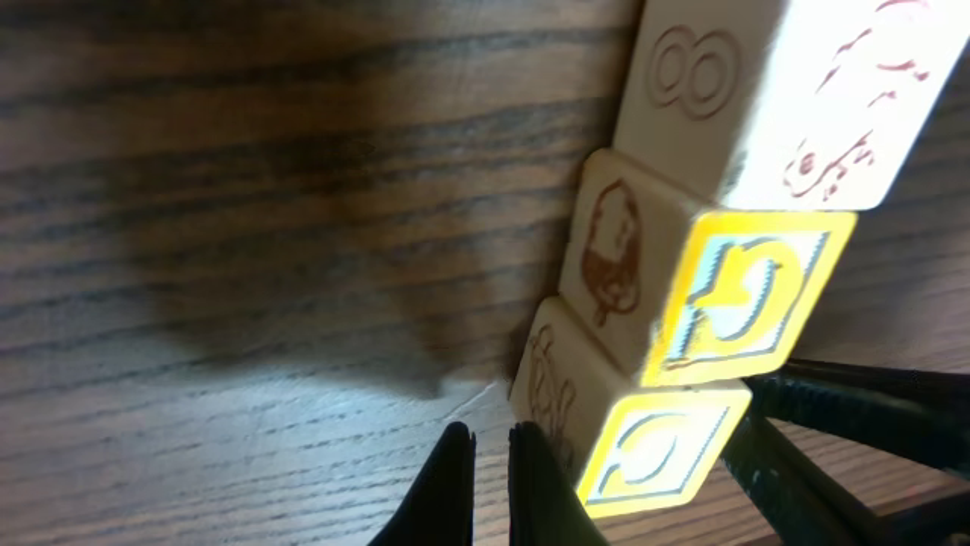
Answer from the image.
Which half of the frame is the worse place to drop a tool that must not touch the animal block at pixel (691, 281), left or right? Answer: Right
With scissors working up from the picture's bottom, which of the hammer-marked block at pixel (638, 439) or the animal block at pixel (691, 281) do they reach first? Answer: The hammer-marked block
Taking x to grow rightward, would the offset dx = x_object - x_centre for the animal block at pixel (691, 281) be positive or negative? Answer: Positive
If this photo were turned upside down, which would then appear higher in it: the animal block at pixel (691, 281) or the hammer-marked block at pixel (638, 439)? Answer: The hammer-marked block
